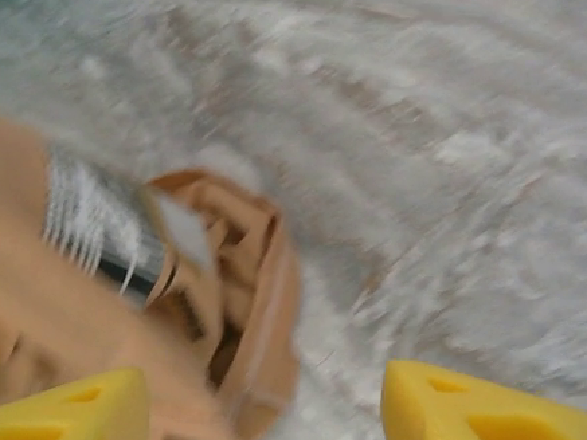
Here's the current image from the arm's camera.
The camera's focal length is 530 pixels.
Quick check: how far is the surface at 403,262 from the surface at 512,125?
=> 14.1 cm
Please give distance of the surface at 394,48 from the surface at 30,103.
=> 30.9 cm
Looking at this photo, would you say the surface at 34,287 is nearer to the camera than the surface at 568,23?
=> Yes
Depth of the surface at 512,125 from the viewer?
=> 39.9 cm
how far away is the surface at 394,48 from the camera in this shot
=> 43.5 cm
